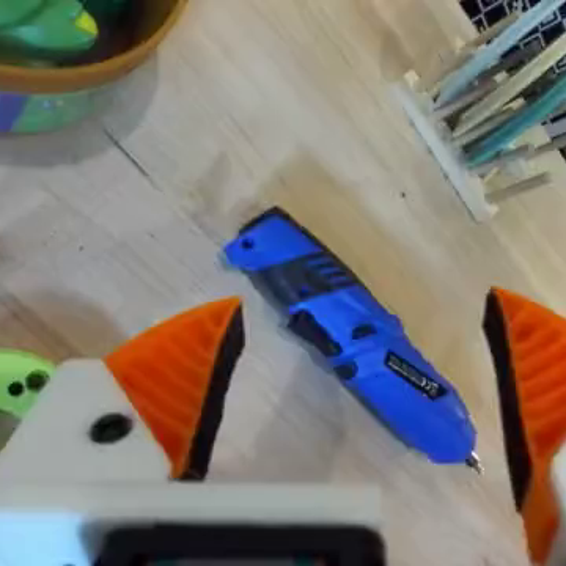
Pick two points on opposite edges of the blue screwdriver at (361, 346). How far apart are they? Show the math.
Actual size ≈ 4.9 cm
Edges: (334, 373), (394, 315)
Size in the image = √((394 - 334)² + (373 - 315)²) = 83 px
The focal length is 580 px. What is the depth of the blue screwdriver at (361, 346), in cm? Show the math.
Distance from the camera = focal length · actual size / size in the image = 580 · 4.9 / 83 = 34.2 cm
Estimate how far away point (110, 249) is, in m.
0.295
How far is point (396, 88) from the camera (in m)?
0.424
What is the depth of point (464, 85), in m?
0.378
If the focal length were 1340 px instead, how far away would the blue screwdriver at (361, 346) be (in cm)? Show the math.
Distance from the camera = focal length · actual size / size in the image = 1340 · 4.9 / 83 = 79.1 cm
